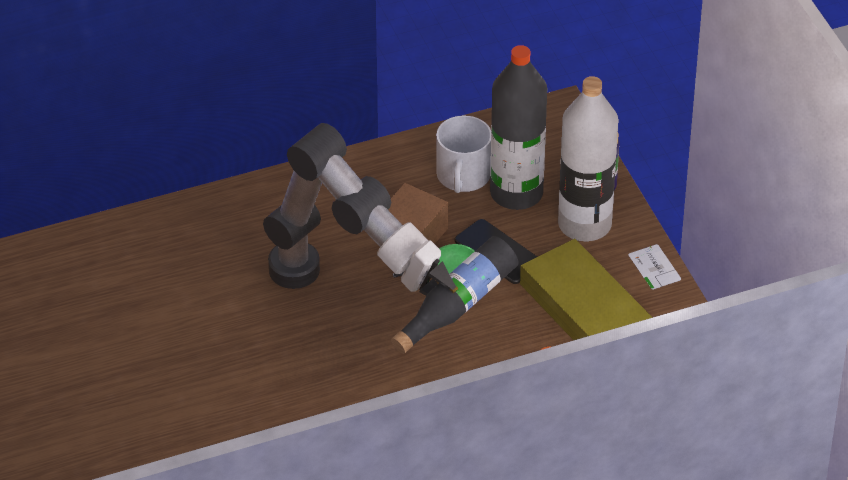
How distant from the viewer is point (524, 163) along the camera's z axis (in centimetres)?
481.5

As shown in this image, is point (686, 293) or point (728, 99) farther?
point (728, 99)

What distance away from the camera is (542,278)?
4721 mm

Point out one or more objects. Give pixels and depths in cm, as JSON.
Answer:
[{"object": "mug", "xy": [463, 153], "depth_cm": 485.8}, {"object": "bottle", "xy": [467, 293], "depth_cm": 450.6}]

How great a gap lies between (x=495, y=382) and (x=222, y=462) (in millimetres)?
388

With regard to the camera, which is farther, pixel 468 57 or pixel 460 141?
pixel 468 57

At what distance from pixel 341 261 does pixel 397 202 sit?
0.431 ft

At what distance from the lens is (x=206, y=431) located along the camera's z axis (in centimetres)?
456.4

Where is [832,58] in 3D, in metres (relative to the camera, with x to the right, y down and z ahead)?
(0.633, -0.281, 4.617)

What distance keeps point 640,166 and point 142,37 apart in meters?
1.11

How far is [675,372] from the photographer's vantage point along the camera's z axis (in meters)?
4.16

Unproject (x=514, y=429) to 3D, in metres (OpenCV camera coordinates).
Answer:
(0.125, 0.262, 4.117)

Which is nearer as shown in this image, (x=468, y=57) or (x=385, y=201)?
(x=385, y=201)

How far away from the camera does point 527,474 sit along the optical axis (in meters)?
4.20

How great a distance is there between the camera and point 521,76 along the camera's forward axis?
4707mm

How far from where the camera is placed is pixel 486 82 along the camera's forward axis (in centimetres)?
643.9

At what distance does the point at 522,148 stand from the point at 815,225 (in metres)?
0.50

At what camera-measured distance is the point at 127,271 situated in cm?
479.6
